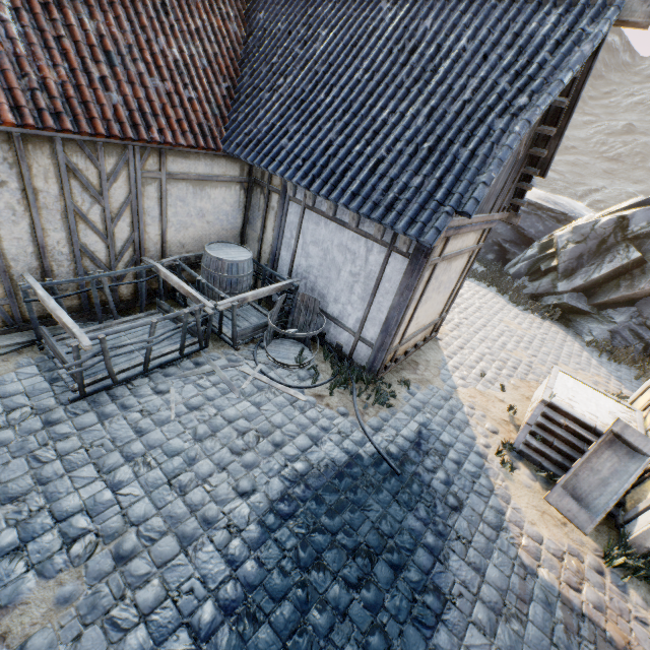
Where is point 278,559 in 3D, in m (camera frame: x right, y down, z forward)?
(-0.49, 2.47, 3.42)

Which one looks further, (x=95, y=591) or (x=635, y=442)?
(x=635, y=442)

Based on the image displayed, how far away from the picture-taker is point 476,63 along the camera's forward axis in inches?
175

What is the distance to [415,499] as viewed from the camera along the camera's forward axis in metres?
4.39

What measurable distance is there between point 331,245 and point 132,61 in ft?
13.6

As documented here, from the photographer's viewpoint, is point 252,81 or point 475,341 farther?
point 475,341

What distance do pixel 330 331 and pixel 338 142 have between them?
3350mm

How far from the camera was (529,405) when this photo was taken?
6.74 metres

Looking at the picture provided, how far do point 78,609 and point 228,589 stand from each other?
122 centimetres

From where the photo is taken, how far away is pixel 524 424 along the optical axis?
571 centimetres

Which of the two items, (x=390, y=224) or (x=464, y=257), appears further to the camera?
(x=464, y=257)

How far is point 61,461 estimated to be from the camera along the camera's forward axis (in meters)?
3.69

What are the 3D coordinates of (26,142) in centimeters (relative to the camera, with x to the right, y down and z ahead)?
(-373, -228, 406)

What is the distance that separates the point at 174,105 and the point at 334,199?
3.26 meters

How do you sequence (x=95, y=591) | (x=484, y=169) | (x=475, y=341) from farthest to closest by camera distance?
1. (x=475, y=341)
2. (x=484, y=169)
3. (x=95, y=591)

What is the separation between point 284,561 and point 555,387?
225 inches

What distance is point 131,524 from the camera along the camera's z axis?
11.0 ft

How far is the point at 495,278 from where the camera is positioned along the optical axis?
13102 mm

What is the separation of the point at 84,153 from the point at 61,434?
376 cm

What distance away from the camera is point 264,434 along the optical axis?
4645 millimetres

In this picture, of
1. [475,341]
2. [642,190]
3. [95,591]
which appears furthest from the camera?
[642,190]

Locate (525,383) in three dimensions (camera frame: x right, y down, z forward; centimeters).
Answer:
(462, 135, 749)

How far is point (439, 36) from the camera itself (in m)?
4.86
